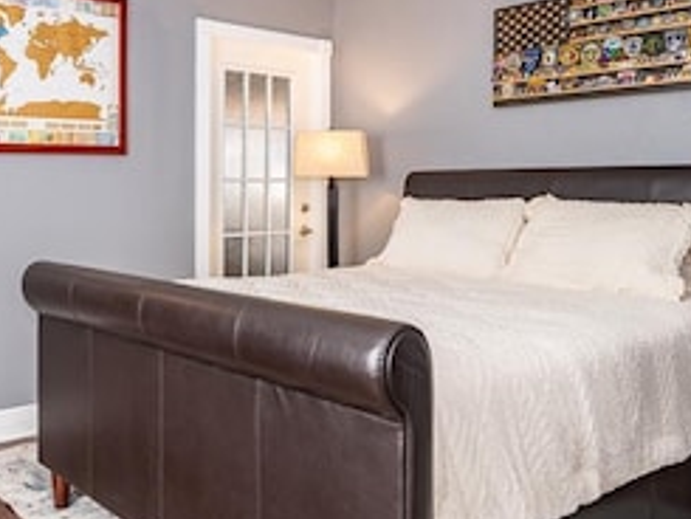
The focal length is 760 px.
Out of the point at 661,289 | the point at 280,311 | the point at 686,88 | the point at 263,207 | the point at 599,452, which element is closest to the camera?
the point at 280,311

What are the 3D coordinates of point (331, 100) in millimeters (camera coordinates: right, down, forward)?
(-119, -979, 4649)

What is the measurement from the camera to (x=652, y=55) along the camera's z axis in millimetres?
3525

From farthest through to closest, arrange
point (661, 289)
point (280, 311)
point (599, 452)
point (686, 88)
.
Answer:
point (686, 88), point (661, 289), point (599, 452), point (280, 311)

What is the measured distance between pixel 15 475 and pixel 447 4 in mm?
3110

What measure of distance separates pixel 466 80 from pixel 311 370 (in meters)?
2.85

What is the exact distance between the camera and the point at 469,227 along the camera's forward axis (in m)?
3.53

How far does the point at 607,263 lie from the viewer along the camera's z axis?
10.0ft

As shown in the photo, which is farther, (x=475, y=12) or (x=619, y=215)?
(x=475, y=12)

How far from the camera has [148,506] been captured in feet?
6.94

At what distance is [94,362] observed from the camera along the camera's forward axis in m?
2.27

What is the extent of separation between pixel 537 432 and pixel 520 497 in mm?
159

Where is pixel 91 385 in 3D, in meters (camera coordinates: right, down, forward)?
(-0.80, 0.39, 2.29)

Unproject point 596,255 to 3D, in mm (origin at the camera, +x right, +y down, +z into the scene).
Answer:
(868, -34, 3099)

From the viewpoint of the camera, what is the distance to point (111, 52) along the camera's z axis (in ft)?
11.2

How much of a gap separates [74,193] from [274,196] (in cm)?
142

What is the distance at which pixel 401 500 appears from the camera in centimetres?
151

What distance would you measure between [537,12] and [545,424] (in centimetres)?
247

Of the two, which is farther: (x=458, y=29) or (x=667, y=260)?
(x=458, y=29)

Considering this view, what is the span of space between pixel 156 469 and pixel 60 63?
2.00 meters

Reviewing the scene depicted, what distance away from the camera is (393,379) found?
4.76 feet

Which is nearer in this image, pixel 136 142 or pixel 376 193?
pixel 136 142

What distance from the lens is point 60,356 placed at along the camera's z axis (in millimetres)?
2419
